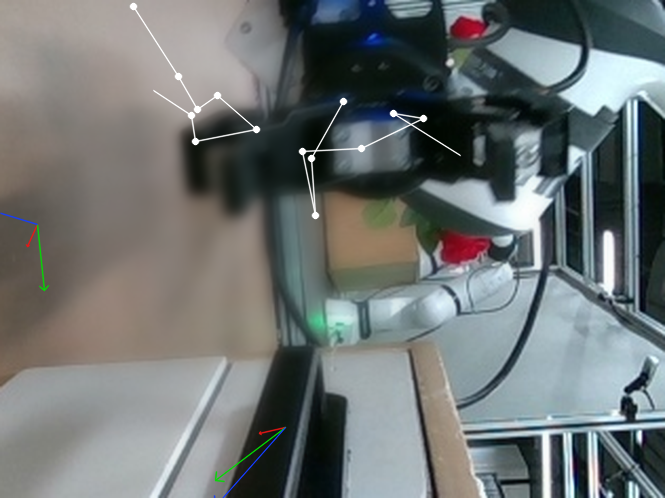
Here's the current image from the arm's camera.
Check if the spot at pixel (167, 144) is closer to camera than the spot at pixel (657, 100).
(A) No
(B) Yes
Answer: (A) No
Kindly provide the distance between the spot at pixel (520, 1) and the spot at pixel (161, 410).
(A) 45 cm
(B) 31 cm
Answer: (B) 31 cm
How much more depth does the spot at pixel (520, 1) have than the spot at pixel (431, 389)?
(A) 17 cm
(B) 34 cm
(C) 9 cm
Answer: (A) 17 cm
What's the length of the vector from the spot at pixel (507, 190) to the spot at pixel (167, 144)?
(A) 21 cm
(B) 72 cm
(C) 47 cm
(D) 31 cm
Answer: (C) 47 cm
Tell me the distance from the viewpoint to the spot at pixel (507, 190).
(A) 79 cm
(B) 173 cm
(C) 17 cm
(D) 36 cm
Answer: (D) 36 cm
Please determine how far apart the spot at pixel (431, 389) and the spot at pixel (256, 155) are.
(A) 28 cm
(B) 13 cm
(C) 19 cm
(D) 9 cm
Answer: (B) 13 cm
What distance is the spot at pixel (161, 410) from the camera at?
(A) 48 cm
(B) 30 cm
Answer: (B) 30 cm
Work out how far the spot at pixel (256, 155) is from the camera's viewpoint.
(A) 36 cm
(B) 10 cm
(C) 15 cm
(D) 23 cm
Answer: (A) 36 cm
